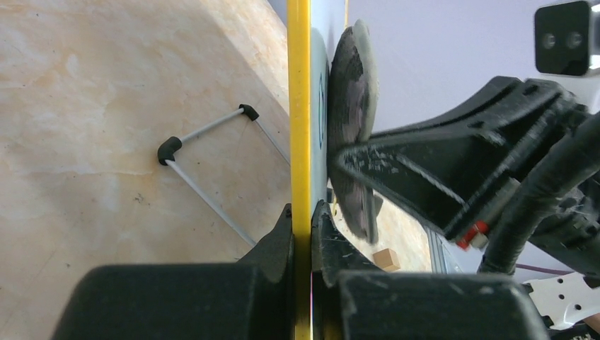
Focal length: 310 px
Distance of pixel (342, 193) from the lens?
0.199 meters
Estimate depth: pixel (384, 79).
0.707 meters
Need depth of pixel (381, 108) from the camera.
0.733 meters
